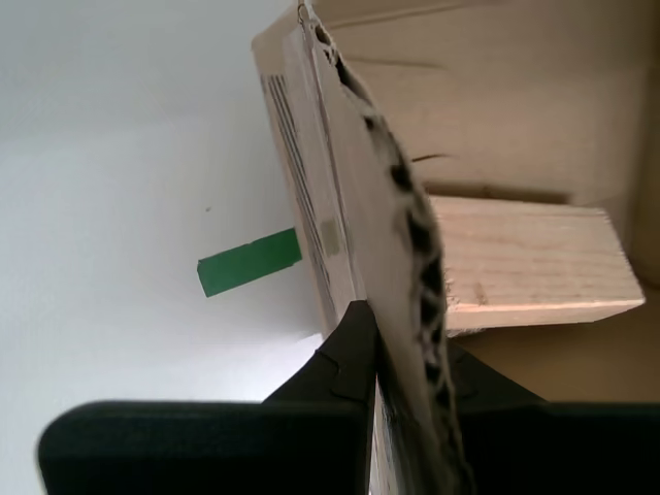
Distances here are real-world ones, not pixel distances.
A straight line from the spot at (x=13, y=424) to the spot at (x=77, y=227) would be 119 millimetres long.
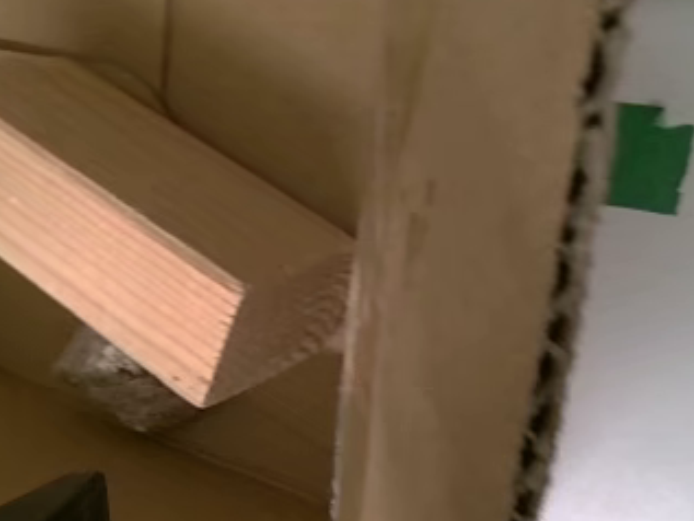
A straight line from the spot at (x=193, y=274) to the spot at (x=344, y=250) would be 51 millimetres long.
